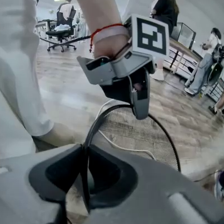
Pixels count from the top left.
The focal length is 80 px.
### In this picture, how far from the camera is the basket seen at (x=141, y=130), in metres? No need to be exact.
roughly 0.56 metres

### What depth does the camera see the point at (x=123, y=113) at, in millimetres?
roughly 604 millimetres

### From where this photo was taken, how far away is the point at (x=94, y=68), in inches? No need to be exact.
roughly 5 inches

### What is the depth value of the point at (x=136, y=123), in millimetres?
roughly 583 millimetres

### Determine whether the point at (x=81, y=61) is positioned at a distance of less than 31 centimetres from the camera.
yep

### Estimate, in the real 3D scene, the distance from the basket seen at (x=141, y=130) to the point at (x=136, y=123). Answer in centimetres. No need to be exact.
roughly 6 centimetres

